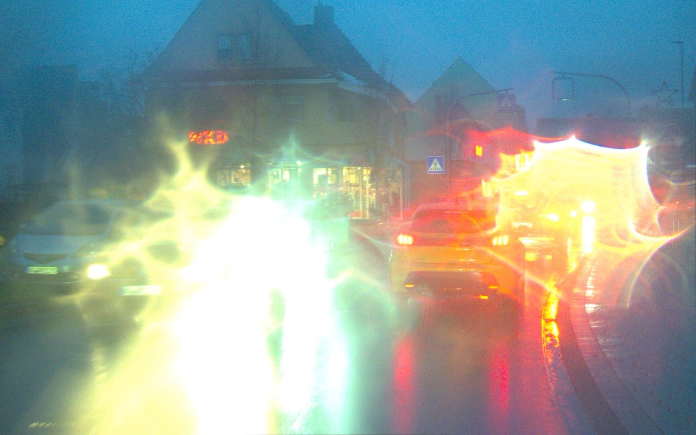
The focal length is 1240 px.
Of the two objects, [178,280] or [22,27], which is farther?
[22,27]

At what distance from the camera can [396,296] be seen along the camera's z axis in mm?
15847

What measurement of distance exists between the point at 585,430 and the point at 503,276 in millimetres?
7290

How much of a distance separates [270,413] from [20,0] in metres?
10.1

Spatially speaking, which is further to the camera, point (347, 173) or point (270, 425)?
point (347, 173)

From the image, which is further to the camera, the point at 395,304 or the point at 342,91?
the point at 342,91

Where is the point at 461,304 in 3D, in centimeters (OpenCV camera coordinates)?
(146, 115, 1564)

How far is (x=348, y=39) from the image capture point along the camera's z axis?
71860 mm

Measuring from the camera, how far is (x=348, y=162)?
59747mm

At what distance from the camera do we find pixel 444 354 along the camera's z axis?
1566 cm

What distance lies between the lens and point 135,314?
15.1 meters

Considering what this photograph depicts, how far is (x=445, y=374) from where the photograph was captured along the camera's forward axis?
15.7 metres

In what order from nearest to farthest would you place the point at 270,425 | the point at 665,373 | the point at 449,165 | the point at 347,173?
1. the point at 270,425
2. the point at 665,373
3. the point at 449,165
4. the point at 347,173

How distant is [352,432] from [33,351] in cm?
1206

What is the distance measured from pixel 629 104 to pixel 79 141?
22.7 m

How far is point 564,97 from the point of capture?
45683mm

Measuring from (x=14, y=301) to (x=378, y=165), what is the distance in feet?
124

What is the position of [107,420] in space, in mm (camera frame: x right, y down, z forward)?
(-1644, 1421, 8566)

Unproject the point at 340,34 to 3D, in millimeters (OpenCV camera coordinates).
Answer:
(-322, -10255, 71967)

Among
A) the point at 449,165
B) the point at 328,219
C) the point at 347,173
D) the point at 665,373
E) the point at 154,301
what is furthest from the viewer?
the point at 347,173

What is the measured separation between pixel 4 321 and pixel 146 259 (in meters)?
2.12

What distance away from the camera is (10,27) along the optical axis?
1706 cm

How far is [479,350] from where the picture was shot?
15.6 m
